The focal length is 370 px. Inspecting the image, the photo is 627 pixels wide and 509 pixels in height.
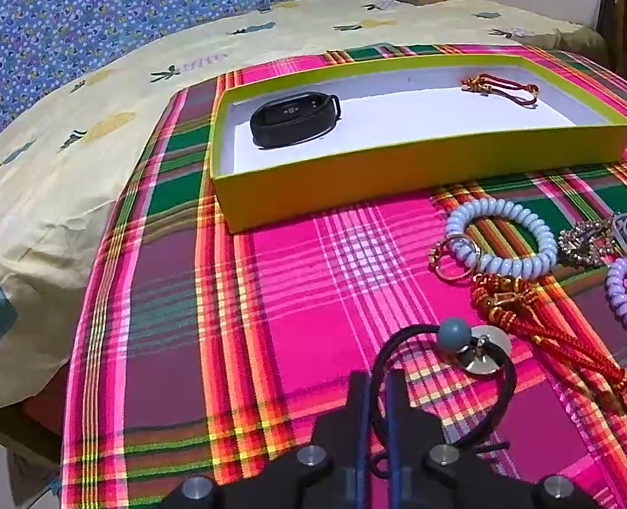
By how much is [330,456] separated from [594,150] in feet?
0.81

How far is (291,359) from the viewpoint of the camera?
0.14m

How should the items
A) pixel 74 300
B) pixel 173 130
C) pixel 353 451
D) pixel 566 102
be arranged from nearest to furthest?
pixel 353 451 < pixel 566 102 < pixel 173 130 < pixel 74 300

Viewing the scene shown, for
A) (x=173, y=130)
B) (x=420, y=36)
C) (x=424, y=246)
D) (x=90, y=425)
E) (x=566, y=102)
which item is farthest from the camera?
(x=420, y=36)

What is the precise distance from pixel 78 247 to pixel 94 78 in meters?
0.92

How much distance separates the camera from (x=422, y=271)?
157 mm

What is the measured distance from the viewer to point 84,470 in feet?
0.36

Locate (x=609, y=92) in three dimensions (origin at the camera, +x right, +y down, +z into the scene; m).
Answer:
(0.332, -0.204, 0.300)

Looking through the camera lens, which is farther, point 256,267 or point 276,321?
point 256,267

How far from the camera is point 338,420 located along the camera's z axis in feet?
0.29

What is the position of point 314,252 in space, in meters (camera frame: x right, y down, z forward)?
(0.001, -0.001, 0.175)

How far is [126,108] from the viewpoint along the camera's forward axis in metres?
0.65

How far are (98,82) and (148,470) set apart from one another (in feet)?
3.93

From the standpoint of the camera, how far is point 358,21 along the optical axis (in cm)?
92.4

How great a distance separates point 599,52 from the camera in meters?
0.80

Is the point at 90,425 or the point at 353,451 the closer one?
the point at 353,451

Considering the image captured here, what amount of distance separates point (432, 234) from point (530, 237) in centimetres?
5.1

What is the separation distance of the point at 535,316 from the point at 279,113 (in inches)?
9.03

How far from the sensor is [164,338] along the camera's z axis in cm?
15.2

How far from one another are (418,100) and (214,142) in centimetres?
17.4

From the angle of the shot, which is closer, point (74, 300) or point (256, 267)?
point (256, 267)

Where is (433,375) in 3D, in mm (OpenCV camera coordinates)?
(43, 43, 123)

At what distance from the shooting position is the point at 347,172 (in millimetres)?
178
